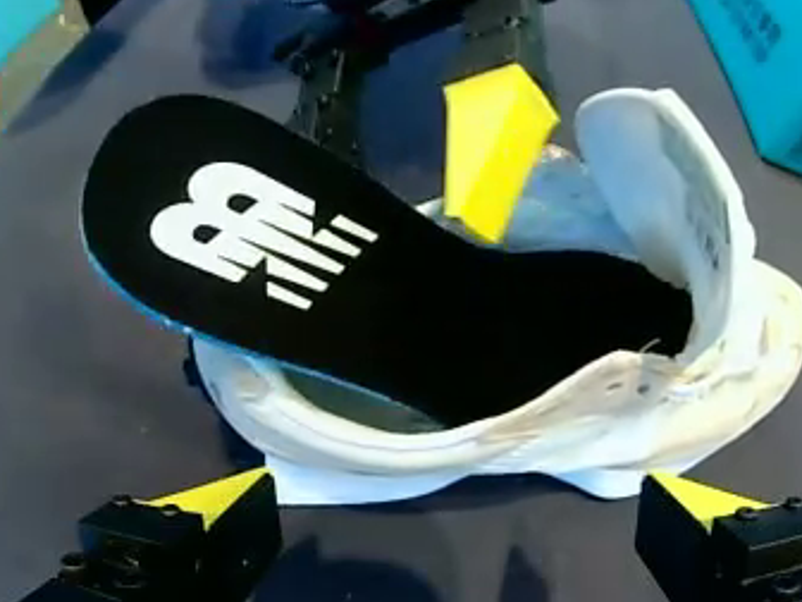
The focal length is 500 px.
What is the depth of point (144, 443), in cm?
19.8
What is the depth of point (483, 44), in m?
0.128
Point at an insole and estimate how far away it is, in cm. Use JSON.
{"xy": [223, 220], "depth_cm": 8.9}
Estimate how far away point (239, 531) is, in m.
0.087
